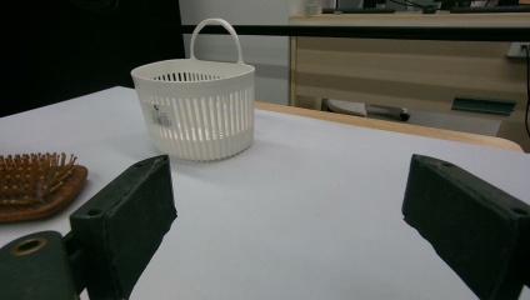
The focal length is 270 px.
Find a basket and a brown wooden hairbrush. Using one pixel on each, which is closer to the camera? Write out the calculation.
Basket: at (195, 93), depth ≈ 28.5 cm
Brown wooden hairbrush: at (43, 179), depth ≈ 25.5 cm
Depths: 25.5 < 28.5
Closer: brown wooden hairbrush
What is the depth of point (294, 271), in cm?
19.1
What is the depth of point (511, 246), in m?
0.061
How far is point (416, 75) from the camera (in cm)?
126.0
